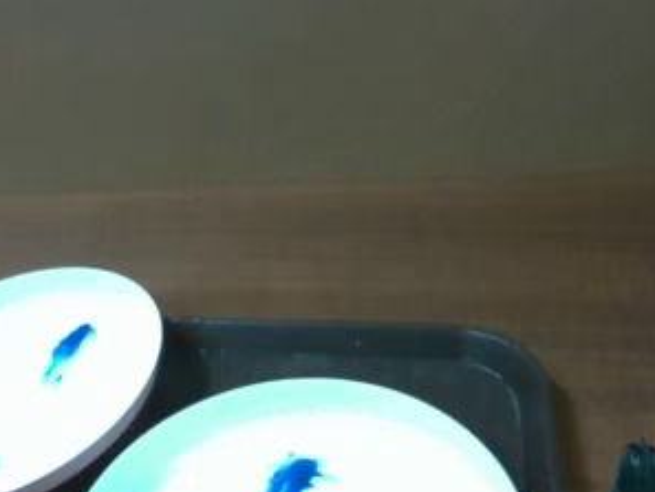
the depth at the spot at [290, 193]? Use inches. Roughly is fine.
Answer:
24in
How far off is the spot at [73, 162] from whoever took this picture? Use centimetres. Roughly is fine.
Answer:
66cm
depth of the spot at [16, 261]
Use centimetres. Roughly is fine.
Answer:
57cm
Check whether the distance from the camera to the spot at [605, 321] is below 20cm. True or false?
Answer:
false
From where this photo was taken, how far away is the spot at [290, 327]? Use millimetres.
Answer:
423mm
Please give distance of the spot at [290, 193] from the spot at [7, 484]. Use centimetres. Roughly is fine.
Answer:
36cm
